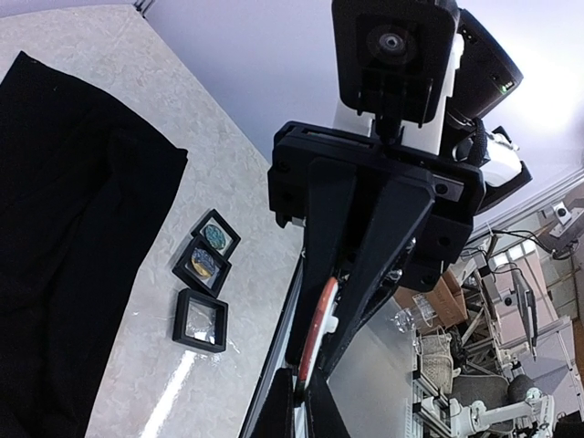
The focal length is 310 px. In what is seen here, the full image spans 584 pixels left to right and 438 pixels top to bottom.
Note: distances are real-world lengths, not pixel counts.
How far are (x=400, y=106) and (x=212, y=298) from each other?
368 millimetres

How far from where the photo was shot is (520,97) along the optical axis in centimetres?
56.6

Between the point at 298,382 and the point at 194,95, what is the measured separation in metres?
0.66

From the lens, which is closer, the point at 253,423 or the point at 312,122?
the point at 253,423

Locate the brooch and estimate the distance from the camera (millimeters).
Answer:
(317,327), 90 millimeters

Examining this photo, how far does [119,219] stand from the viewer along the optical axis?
1.164 ft

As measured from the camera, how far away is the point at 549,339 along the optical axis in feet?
8.91

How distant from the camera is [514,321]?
3.04 metres

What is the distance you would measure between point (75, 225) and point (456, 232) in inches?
14.13

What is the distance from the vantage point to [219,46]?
2.222ft

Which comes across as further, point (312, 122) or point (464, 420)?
point (464, 420)

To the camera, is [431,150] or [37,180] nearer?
[431,150]

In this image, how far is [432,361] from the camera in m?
1.09

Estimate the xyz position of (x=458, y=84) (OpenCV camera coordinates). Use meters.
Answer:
(0.099, -0.078, 0.161)

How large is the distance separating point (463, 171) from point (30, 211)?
1.259 ft

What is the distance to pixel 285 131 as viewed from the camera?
5.79 inches

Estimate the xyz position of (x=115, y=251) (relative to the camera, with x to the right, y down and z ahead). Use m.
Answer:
(-0.205, 0.040, 0.334)

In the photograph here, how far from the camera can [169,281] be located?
391 millimetres
